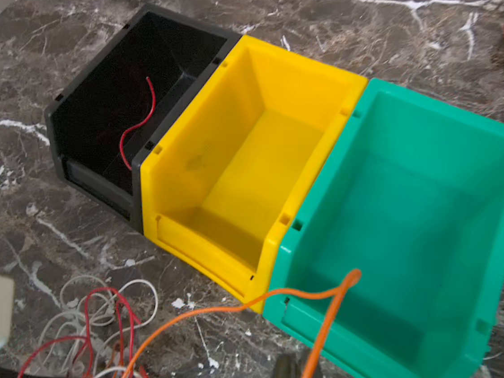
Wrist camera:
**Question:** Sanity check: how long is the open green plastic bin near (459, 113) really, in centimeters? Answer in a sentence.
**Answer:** Along its longest axis, the open green plastic bin near (459, 113) measures 18.2 cm.

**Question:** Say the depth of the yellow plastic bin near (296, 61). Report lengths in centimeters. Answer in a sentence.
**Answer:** By my estimate, the yellow plastic bin near (296, 61) is 24.8 cm from the camera.

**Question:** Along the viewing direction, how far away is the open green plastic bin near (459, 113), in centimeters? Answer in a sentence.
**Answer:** The open green plastic bin near (459, 113) has a depth from the camera of 20.8 cm.

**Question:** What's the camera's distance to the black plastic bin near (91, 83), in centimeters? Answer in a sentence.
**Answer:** The range from the camera to the black plastic bin near (91, 83) is 27.6 cm.

